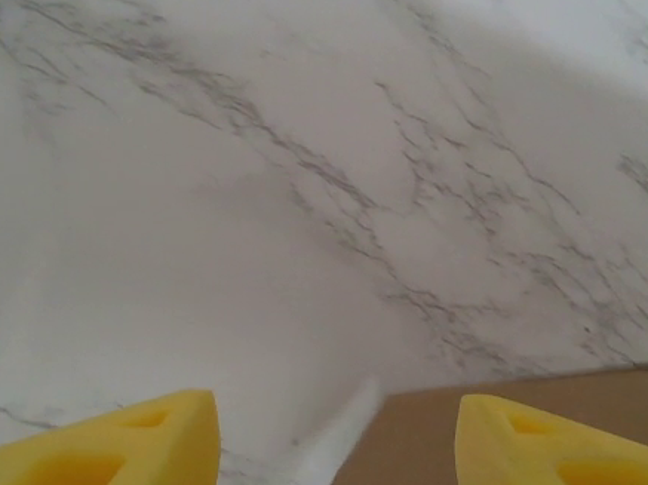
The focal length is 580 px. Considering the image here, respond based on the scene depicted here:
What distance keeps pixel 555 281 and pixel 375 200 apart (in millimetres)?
99

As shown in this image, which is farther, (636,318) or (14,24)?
(636,318)

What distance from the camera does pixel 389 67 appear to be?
242 mm

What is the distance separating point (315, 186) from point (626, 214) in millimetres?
184

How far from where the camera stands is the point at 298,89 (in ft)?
0.71

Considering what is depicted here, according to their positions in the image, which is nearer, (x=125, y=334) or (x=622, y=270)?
(x=125, y=334)

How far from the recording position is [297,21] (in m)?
0.22

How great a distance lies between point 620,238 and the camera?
0.956 feet

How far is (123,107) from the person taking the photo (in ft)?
0.60

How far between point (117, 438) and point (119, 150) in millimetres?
123

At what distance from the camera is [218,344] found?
0.587ft

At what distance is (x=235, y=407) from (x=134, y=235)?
0.06 m

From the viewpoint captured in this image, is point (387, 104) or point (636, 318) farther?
point (636, 318)

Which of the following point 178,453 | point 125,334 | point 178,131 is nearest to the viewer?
point 178,453

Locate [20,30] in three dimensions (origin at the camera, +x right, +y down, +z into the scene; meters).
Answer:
(-0.091, -0.063, 0.173)

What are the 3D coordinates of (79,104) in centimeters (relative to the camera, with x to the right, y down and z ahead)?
(-7.4, -4.2, 17.6)

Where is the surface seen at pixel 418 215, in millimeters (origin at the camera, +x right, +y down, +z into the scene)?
(38, -11, 230)

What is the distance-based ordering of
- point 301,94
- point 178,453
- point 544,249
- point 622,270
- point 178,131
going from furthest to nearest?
point 622,270 → point 544,249 → point 301,94 → point 178,131 → point 178,453

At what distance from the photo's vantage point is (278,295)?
0.631ft

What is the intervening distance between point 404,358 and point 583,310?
0.11 metres

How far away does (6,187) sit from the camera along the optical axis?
0.16 m

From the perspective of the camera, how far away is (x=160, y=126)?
0.614 feet

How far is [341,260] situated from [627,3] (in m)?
0.28
